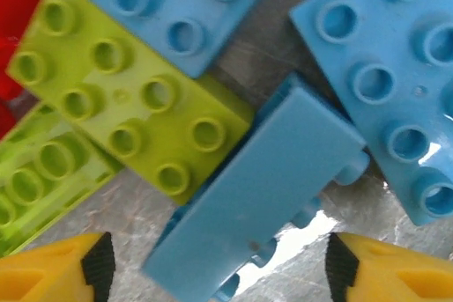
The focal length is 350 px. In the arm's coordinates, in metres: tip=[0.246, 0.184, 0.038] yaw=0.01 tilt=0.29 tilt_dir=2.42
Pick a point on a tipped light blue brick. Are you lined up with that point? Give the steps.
Tipped light blue brick: at (258, 186)
Going straight down, the gripper lands at: (220, 248)
Error right in the image ~ 0.010 m
Error up in the image ~ 0.023 m
Image right, in the arm's axes = (cos(yaw), sin(yaw)) = (cos(0.01), sin(0.01)) = (1.000, 0.010)
Image up, in the arm's axes = (-sin(yaw), cos(yaw)) = (-0.010, 1.000)
Move = error right * image right + error up * image up = 0.010 * (1.000, 0.010) + 0.023 * (-0.010, 1.000) = (0.010, 0.023) m
New position = tip + move = (0.246, 0.184) + (0.010, 0.023) = (0.256, 0.207) m
Distance to move = sqrt(0.010**2 + 0.023**2) = 0.025 m
Lined up (within 0.02 m)? 0.025 >= 0.02, so no
